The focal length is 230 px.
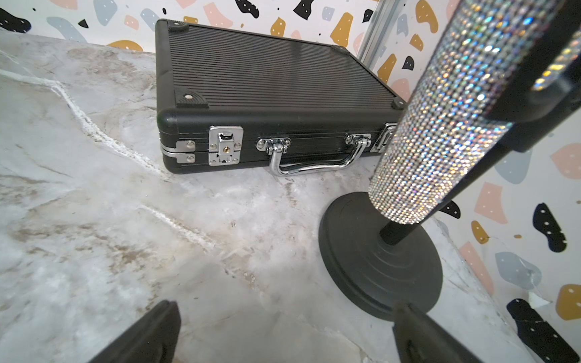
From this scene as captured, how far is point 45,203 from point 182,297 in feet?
0.412

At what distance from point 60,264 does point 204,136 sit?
0.403ft

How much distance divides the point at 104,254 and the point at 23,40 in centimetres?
33.8

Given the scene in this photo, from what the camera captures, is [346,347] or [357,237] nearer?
[346,347]

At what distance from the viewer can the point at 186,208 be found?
192 mm

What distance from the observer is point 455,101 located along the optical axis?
0.295 feet

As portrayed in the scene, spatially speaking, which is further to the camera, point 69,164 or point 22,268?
point 69,164

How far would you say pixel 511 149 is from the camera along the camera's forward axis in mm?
102

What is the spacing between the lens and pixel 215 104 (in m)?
0.190

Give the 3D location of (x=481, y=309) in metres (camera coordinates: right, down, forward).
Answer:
(0.169, 0.105, 0.201)

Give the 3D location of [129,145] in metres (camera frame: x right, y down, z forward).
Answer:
(-0.159, -0.033, 0.219)

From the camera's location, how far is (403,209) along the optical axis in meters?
0.132

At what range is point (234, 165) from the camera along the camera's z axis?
0.727 ft

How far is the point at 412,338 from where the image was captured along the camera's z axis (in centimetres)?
8.3

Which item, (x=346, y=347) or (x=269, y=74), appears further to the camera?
(x=269, y=74)

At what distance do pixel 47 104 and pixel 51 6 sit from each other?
20.2 centimetres

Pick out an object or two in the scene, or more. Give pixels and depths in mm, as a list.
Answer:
- patterned wall [213,4]: 357 mm
- rhinestone-covered microphone [439,122]: 97 mm
- chrome latch [225,145]: 194 mm
- black case [275,83]: 241 mm

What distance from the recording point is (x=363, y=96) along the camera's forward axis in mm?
277
